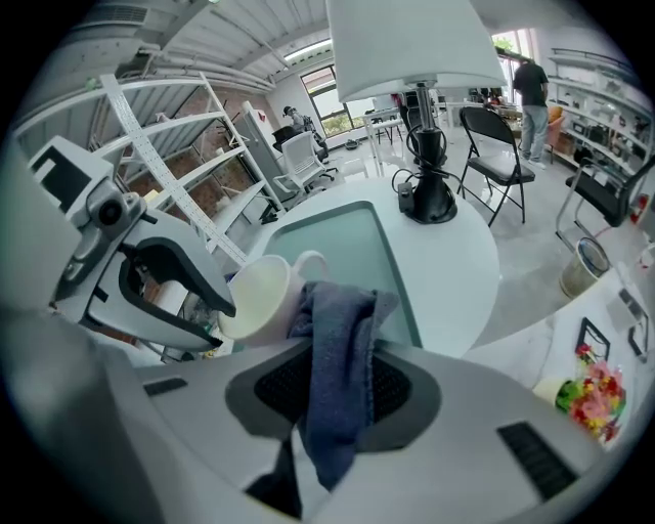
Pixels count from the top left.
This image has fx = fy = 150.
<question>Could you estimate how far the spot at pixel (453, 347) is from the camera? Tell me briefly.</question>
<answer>From where the picture was taken, the spot at pixel (453, 347) is about 4.4 in away.</answer>
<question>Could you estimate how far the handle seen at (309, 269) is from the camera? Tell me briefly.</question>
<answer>From where the picture was taken, the handle seen at (309, 269) is about 9.8 in away.</answer>
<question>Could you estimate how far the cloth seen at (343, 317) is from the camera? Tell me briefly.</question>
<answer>From where the picture was taken, the cloth seen at (343, 317) is about 3.3 in away.</answer>
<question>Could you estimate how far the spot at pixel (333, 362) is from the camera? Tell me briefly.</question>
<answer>From where the picture was taken, the spot at pixel (333, 362) is about 2.9 in away.</answer>
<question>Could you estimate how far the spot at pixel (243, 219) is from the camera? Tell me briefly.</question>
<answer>From where the picture was taken, the spot at pixel (243, 219) is about 74.8 in away.</answer>
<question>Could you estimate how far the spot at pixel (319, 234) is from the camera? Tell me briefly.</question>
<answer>From where the picture was taken, the spot at pixel (319, 234) is about 12.1 in away.</answer>
